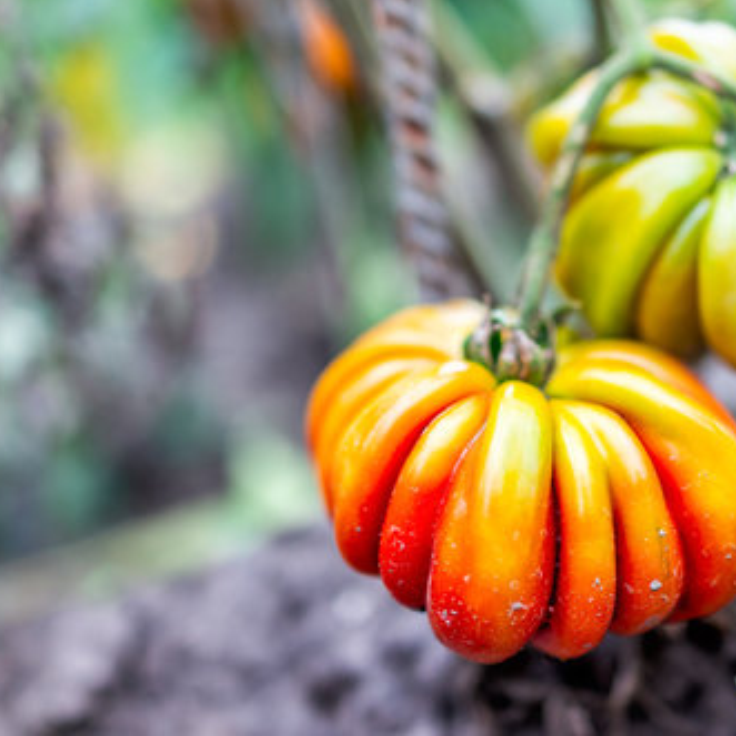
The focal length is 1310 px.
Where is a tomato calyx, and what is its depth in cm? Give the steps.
Position in the image: (512, 347)
Opposite edges: (472, 332), (552, 363)
Size in pixels = √((552 - 472)² + (363 - 332)²) = 86 px
Physical size ≈ 1.8 cm
Depth = focal length · physical size / size in pixels = 1310 · 1.8 / 86 = 27.4 cm
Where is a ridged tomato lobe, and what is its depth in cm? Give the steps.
Position in the image: (496, 534)
Opposite edges: (476, 659), (523, 383)
Size in pixels = √((523 - 476)² + (659 - 383)²) = 280 px
Physical size ≈ 5.2 cm
Depth = focal length · physical size / size in pixels = 1310 · 5.2 / 280 = 24.3 cm
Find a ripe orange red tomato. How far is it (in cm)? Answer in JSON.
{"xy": [534, 488], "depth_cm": 24.6}
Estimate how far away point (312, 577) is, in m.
0.398
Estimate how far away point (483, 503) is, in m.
0.245
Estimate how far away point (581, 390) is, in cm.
26.6
